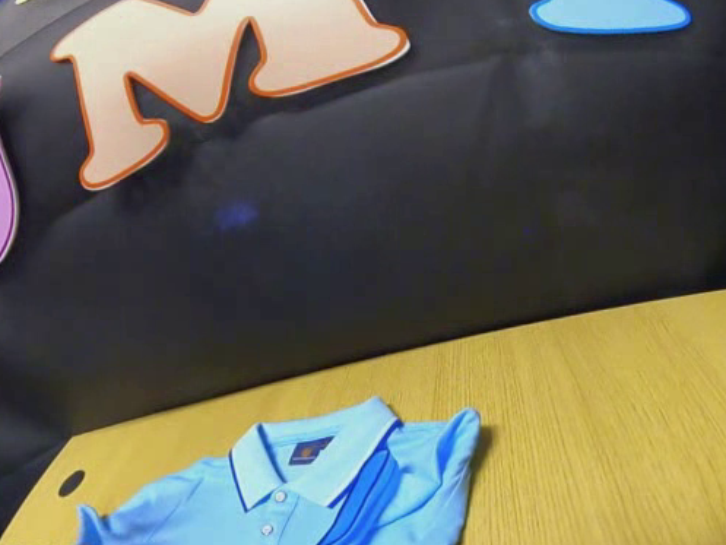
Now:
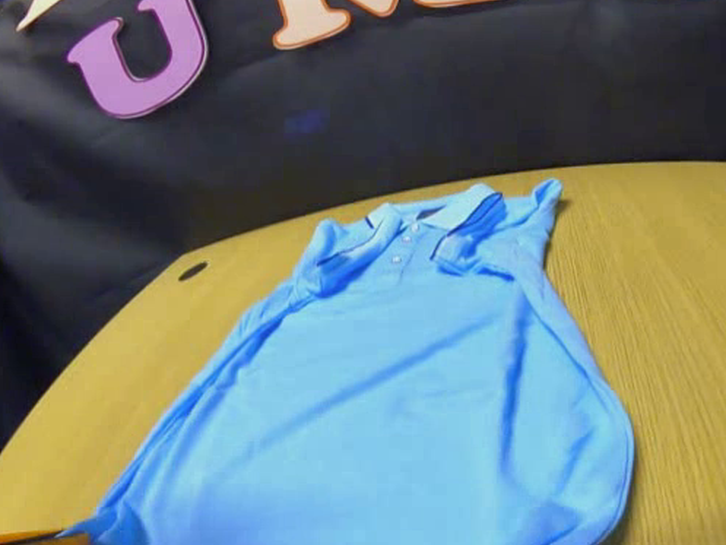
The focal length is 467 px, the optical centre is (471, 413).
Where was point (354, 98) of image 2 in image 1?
[198, 251]
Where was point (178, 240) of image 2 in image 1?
[61, 425]
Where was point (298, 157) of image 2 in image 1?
[153, 332]
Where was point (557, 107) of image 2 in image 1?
[476, 237]
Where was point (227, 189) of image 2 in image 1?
[88, 372]
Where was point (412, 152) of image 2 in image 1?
[287, 320]
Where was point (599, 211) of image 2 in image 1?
[541, 451]
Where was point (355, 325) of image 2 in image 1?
out of view
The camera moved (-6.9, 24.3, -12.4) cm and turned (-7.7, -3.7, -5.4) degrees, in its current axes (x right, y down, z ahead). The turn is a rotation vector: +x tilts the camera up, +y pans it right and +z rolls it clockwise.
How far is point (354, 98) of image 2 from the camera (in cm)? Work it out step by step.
In image 1: (198, 251)
Lens distortion: too large to triangulate
Estimated depth ≈ 51.1 cm
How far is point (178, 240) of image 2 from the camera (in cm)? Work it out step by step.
In image 1: (61, 425)
Lens distortion: too large to triangulate
Estimated depth ≈ 65.6 cm
